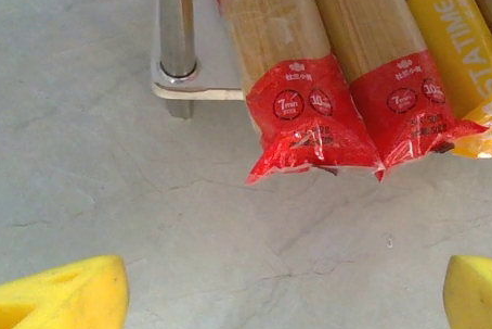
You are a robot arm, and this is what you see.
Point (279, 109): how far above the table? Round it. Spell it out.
Eleven centimetres
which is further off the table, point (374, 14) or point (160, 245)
Point (374, 14)
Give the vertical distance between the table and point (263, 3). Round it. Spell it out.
Ten centimetres
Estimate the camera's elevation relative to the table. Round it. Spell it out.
Thirty-three centimetres
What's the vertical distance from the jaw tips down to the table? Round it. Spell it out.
Twenty-four centimetres
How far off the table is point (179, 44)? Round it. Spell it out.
Ten centimetres
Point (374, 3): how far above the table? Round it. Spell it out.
Ten centimetres
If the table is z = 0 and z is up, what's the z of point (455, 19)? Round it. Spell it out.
Ten centimetres
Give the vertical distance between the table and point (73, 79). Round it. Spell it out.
Zero centimetres
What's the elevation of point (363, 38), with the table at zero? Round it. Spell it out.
Ten centimetres
